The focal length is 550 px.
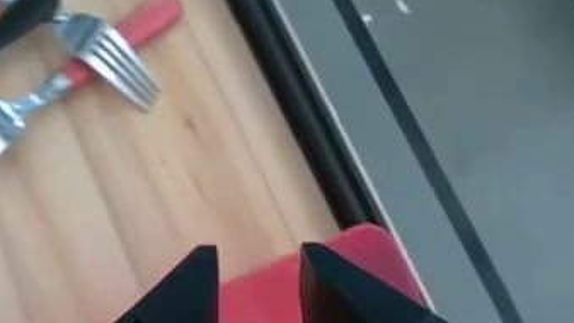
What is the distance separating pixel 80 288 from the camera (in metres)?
0.260

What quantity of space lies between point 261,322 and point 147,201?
0.092 meters

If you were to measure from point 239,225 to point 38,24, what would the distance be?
0.509ft

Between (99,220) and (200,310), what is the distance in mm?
218

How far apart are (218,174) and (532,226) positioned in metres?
1.673

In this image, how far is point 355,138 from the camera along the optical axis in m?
1.536

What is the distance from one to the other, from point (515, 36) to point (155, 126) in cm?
200.5

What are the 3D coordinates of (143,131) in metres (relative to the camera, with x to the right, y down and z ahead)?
(-0.081, -0.017, 0.304)

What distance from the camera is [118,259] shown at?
0.898 feet

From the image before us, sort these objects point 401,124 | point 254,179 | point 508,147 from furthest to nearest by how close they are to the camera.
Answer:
point 508,147, point 401,124, point 254,179

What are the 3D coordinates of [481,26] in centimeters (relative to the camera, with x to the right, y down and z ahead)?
(65.0, -46.0, 198.5)

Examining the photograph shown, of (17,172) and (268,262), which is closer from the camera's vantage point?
(17,172)

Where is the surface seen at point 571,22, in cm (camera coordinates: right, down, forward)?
(107.7, -53.1, 227.8)

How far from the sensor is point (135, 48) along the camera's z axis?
0.312 meters

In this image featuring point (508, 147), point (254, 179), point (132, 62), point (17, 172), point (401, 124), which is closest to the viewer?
point (17, 172)

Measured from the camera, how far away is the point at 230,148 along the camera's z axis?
0.330 metres

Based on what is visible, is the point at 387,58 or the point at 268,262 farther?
the point at 387,58

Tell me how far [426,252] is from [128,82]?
135.2 centimetres

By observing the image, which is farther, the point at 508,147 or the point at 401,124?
the point at 508,147

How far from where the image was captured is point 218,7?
0.360m

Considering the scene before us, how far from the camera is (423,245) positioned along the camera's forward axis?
1.540m

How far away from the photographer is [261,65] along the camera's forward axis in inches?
14.20

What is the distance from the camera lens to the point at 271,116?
1.162ft
